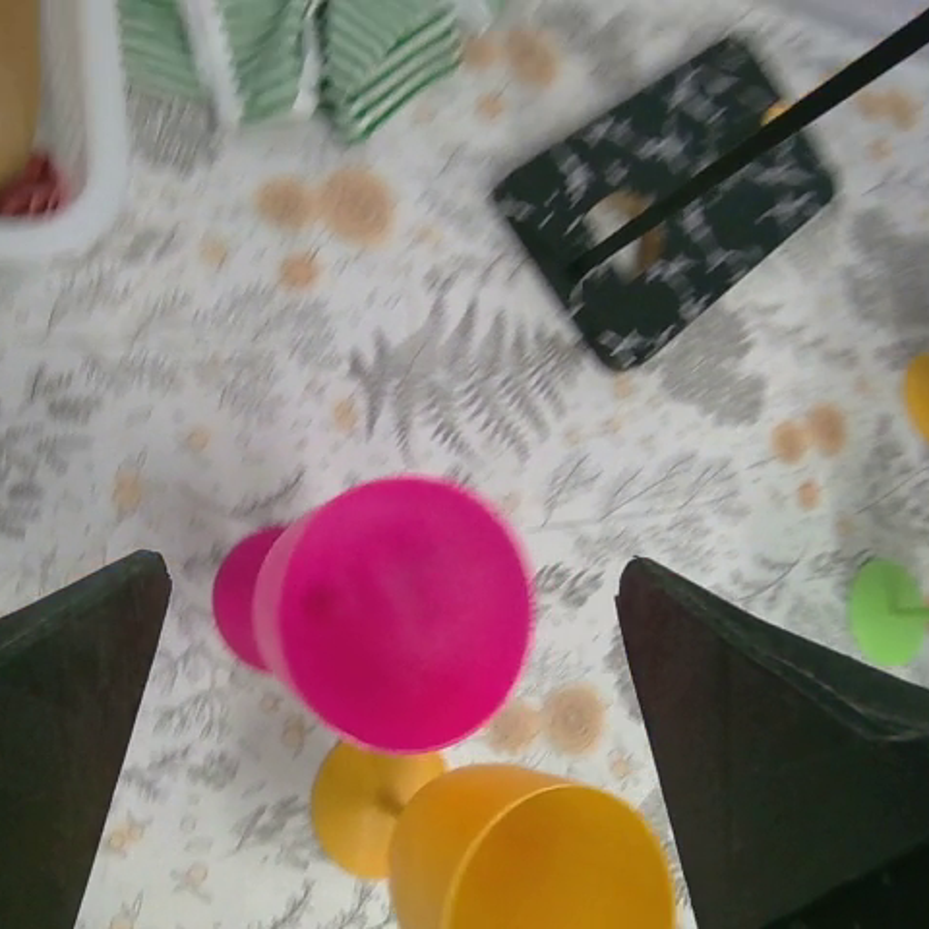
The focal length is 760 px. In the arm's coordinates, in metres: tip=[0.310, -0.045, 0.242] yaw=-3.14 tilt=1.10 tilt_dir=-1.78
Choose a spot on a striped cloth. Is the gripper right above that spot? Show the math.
Striped cloth: pixel (386, 47)
Going straight down, the gripper lands at: (292, 581)
Gap right in the picture ≈ 0.073 m
Gap up in the picture ≈ 0.294 m
Picture right, in the arm's axes = (cos(yaw), sin(yaw)) = (cos(-3.14), sin(-3.14)) = (-1.000, -0.002)
Picture up, in the arm's axes = (-sin(yaw), cos(yaw)) = (0.002, -1.000)
Move = gap right × picture right + gap up × picture up = 0.073 × (-1.000, -0.002) + 0.294 × (0.002, -1.000) = (-0.072, -0.294) m
Target = tip + move = (0.310, -0.045) + (-0.072, -0.294) = (0.238, -0.339) m
Distance to move = √((-0.072)² + (-0.294)²) = 0.303 m
Lined up (within 0.02 m)? 0.303 ≥ 0.02, so no
